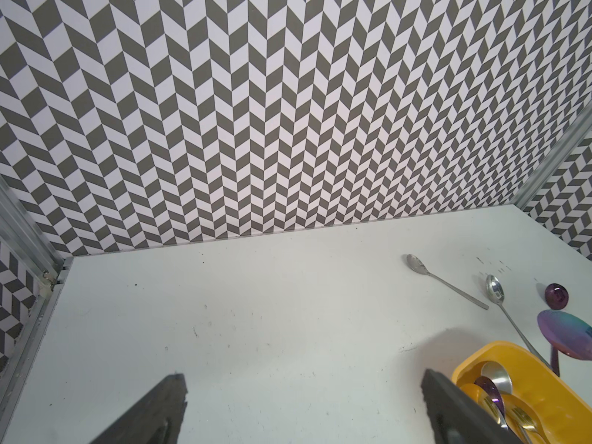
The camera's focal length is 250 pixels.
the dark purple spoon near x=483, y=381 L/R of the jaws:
right
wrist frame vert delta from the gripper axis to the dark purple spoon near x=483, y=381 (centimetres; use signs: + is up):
-24
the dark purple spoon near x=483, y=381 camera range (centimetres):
35
